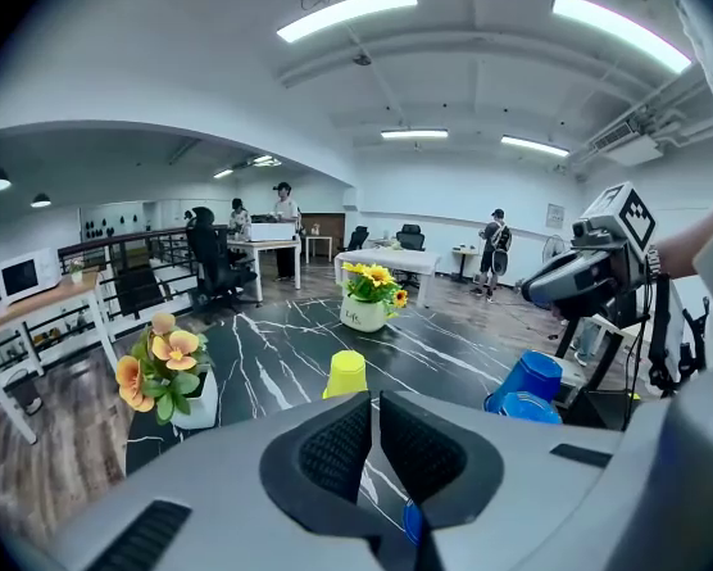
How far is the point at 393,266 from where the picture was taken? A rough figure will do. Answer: around 5 feet
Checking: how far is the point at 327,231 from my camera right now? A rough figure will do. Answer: around 19 feet
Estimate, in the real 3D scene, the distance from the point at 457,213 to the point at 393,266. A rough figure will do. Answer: around 12 feet
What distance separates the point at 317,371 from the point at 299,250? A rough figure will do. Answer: around 9 feet
